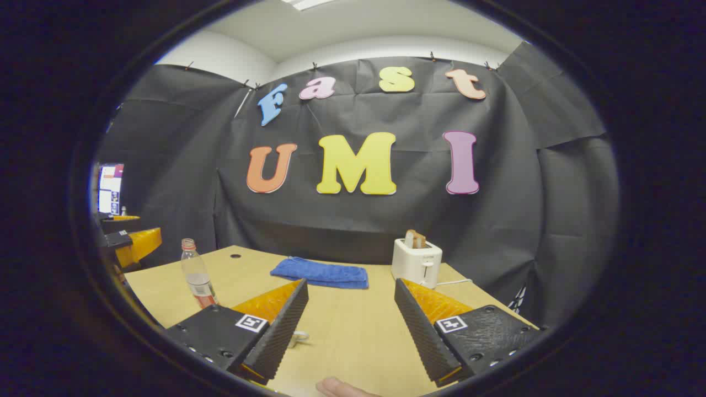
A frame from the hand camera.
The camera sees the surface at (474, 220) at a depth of sixty centimetres.
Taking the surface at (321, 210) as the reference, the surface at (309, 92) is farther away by fifteen centimetres.
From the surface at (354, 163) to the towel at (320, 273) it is fifty-three centimetres.
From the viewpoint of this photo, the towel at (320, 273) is sixty centimetres away.
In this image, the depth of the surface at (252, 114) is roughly one hundred one centimetres.
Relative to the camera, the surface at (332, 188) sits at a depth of seventy-eight centimetres.
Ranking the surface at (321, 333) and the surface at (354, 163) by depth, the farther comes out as the surface at (354, 163).
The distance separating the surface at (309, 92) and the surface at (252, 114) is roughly forty-seven centimetres.
